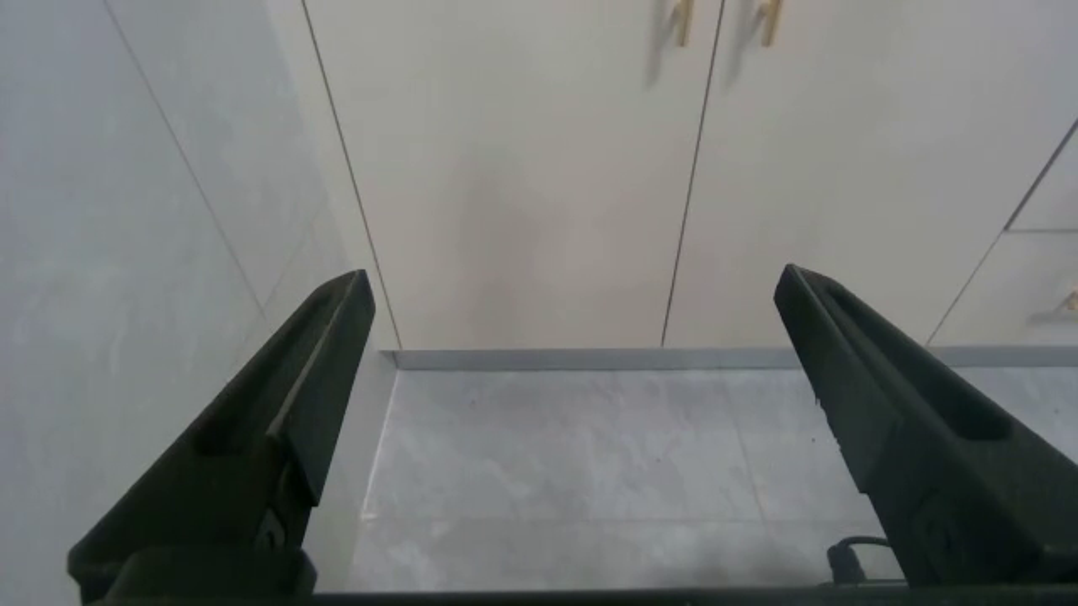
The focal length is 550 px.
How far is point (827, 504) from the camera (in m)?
0.77
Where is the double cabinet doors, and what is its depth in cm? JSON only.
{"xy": [676, 169], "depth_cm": 60.1}
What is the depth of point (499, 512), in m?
0.77
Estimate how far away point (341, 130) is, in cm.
57.1
